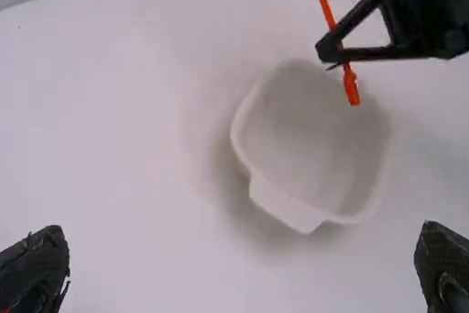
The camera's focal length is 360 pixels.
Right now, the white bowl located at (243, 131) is 237 millimetres from the gripper tips.
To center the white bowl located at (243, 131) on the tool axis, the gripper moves 1 millimetre to the right and 89 millimetres down.
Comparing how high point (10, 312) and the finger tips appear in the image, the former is lower.
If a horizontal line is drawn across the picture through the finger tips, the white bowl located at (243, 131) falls above it.
